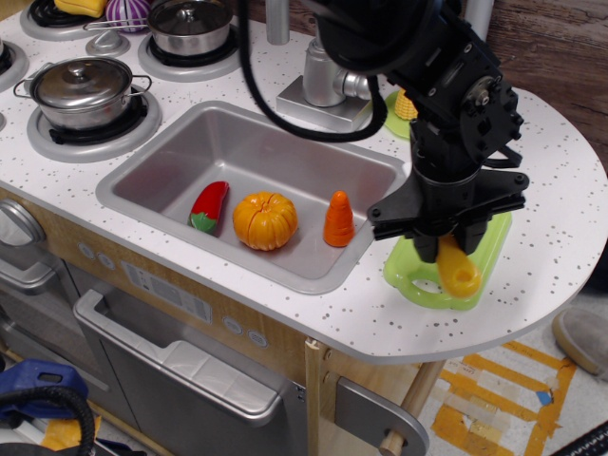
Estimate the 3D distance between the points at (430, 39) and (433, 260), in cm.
21.5
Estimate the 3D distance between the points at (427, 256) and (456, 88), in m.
0.174
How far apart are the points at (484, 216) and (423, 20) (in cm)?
19.9
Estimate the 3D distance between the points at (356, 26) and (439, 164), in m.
0.148
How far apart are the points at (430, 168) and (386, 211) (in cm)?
5.4
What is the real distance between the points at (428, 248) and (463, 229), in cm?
3.5
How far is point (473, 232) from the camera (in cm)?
38.9
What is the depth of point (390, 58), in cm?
21.1
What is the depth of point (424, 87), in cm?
25.0
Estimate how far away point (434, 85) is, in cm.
24.8
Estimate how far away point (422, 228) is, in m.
0.381
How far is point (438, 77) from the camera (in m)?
0.246
